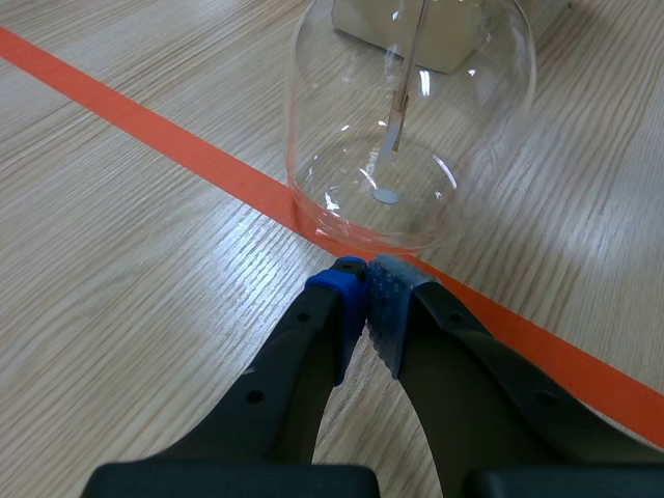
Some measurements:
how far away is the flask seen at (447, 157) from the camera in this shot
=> 21.7 cm.
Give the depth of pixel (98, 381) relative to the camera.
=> 14.6 cm.
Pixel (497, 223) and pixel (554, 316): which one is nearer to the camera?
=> Pixel (554, 316).
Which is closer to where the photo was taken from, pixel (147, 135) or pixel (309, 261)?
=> Pixel (309, 261).
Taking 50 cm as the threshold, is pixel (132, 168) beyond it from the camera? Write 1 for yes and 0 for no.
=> 0
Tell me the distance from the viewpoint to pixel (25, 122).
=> 21.6 cm.
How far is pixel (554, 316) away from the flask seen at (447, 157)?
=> 9.7 cm.
